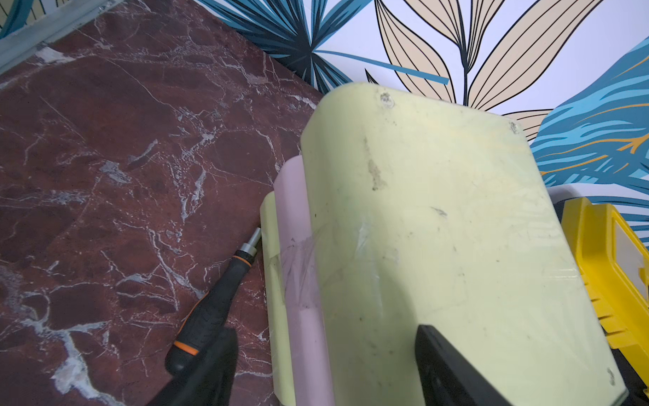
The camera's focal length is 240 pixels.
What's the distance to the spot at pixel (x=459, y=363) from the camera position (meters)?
0.072 meters
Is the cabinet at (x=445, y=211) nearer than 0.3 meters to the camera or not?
yes
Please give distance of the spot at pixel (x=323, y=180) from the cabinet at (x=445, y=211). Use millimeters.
66 millimeters
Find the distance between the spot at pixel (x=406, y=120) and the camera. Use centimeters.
13.6 centimeters
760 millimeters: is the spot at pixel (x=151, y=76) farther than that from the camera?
no
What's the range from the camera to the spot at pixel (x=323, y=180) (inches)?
4.9 inches
